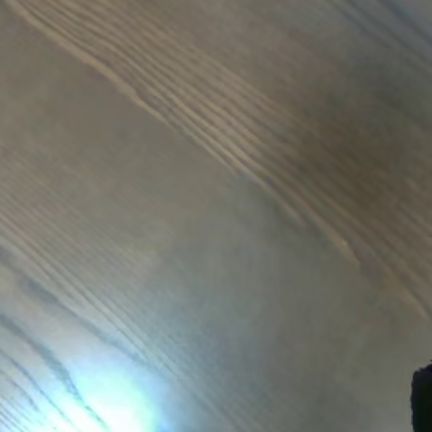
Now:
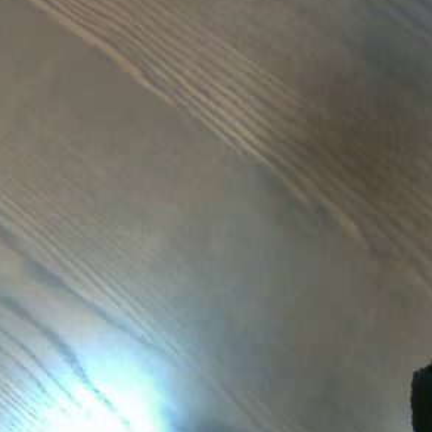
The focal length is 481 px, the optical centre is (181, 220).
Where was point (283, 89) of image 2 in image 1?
[275, 108]
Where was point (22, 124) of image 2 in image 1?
[17, 141]
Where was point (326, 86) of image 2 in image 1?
[317, 106]
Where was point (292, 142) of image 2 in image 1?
[284, 160]
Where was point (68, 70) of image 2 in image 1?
[63, 88]
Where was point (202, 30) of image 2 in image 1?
[196, 50]
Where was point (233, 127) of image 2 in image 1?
[226, 146]
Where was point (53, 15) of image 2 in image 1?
[49, 34]
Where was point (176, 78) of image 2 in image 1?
[170, 97]
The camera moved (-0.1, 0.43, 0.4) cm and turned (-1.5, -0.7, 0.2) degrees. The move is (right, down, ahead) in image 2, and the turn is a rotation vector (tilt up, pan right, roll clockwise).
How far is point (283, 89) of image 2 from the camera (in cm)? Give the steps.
Match in image 1: (275, 108)
Lens distortion: small
Corrected for the turn = (275, 108) rotated by (1.5, 0.7, -0.2) degrees = (281, 94)
Parallax in y = 94 - 89 = 5 px, too small to triangulate
Depth ≈ 44.9 cm
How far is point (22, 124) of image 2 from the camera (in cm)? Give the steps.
Match in image 1: (17, 141)
Lens distortion: small
Corrected for the turn = (17, 141) rotated by (1.5, 0.7, -0.2) degrees = (22, 129)
Parallax in y = 129 - 124 = 5 px, too small to triangulate
Depth ≈ 46.0 cm
